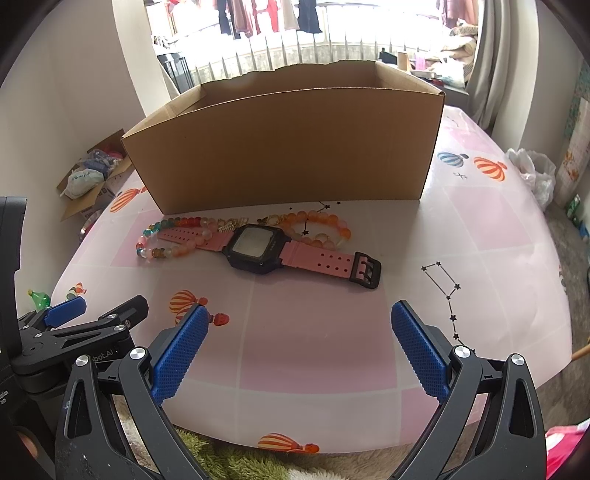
How far does the spot at pixel [241, 230] lie from the point of view of this shot? In m, please. Return JSON.

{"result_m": 0.189}

Which is closest to the camera between the spot at pixel [251, 397] and the spot at pixel [246, 52]? Return JSON.

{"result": "spot at pixel [251, 397]"}

Can you measure the spot at pixel [379, 353] to the spot at pixel [399, 268]? In m, please. Return JSON.

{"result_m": 0.068}

Does the spot at pixel [379, 353] lie beyond 0.2 metres of the camera? Return JSON.

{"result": false}

Along the viewing direction, how far away is the spot at pixel [158, 135]? In m, please. Return JSON.

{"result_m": 0.154}

Give me the range from the camera to the spot at pixel [399, 268]. In m, please. Return JSON.

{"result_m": 0.162}

Now find how far the spot at pixel [393, 263] is from the spot at pixel [246, 52]. In m, please. Return JSON.

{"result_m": 2.388}

Guess how far the spot at pixel [393, 263] is from the lens. In m, please. Return JSON.

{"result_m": 0.165}

